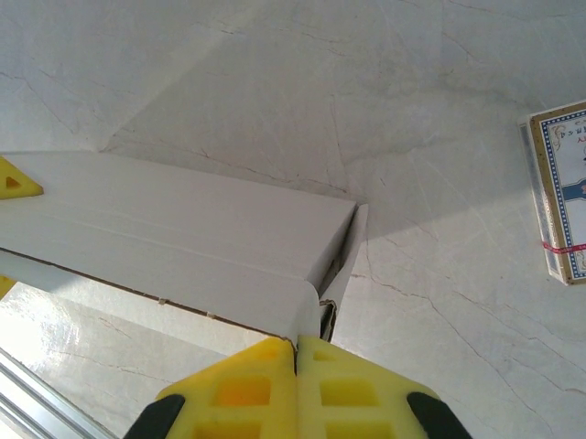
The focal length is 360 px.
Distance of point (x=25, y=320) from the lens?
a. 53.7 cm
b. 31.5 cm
b. 31.5 cm
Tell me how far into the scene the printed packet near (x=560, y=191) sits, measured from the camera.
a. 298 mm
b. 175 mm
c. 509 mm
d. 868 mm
b. 175 mm
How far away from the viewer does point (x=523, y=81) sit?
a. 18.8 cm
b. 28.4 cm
a. 18.8 cm
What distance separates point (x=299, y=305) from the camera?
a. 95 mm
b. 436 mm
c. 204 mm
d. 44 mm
a. 95 mm
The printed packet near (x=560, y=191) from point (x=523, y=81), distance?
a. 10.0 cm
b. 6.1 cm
b. 6.1 cm
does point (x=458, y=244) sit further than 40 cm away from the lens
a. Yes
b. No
b. No
